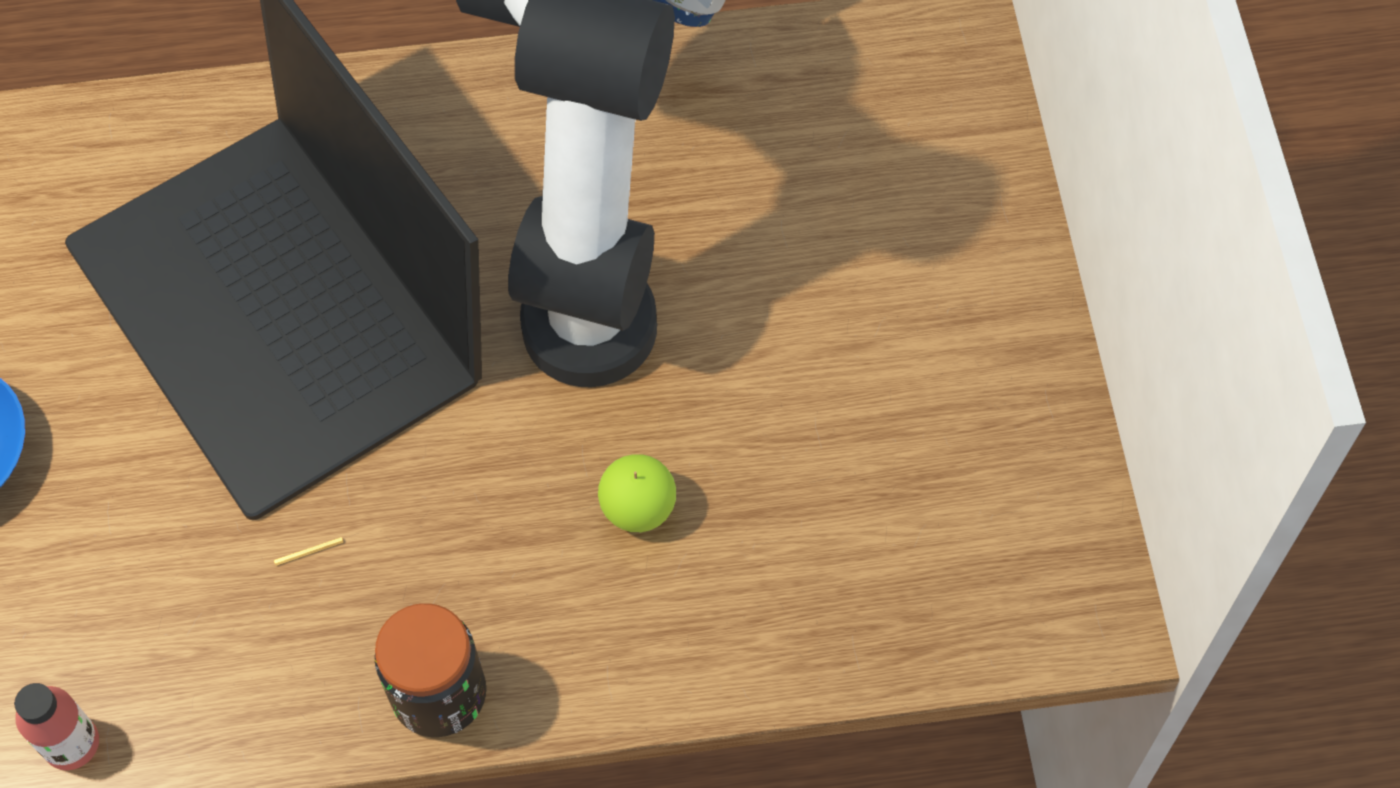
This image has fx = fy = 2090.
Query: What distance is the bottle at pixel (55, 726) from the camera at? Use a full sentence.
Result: The bottle at pixel (55, 726) appears at a camera distance of 1.7 m.
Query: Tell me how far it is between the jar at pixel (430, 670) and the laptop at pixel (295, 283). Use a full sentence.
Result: Taking depth into account, the jar at pixel (430, 670) and the laptop at pixel (295, 283) are 0.5 m apart.
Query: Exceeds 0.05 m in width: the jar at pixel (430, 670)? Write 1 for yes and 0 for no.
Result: 1
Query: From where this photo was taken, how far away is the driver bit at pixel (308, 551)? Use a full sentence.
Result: In camera coordinates, the driver bit at pixel (308, 551) has a depth of 1.8 m.
